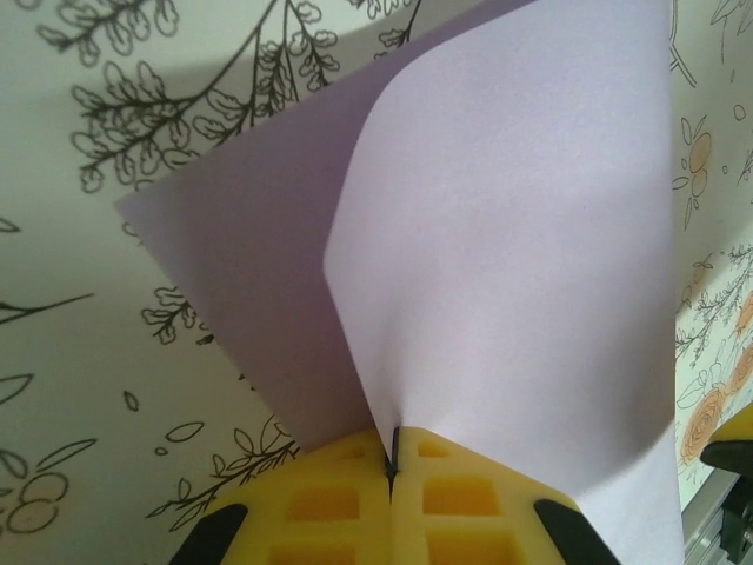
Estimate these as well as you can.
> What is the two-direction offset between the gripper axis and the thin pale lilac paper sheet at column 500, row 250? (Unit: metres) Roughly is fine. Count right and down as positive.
+0.02, -0.04
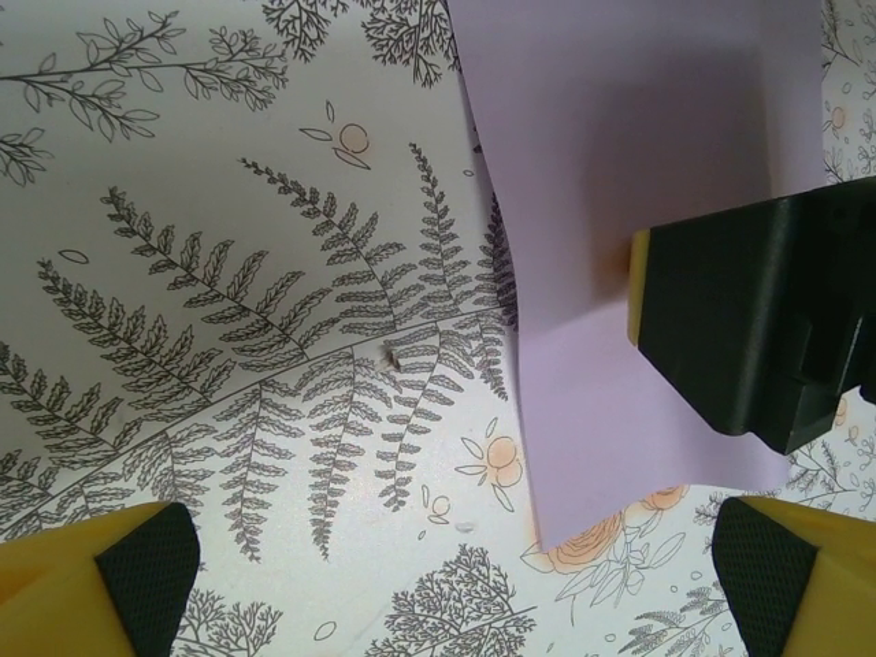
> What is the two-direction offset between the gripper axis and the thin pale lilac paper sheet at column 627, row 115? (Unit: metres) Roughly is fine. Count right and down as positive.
+0.06, -0.06
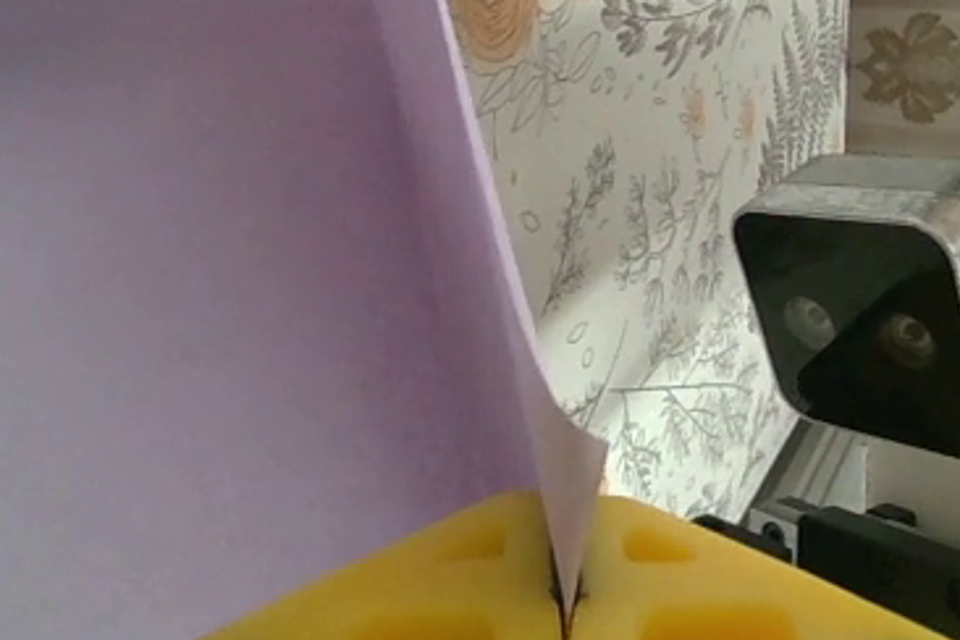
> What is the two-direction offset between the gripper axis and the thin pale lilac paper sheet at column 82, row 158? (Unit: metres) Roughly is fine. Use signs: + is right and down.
-0.06, -0.01
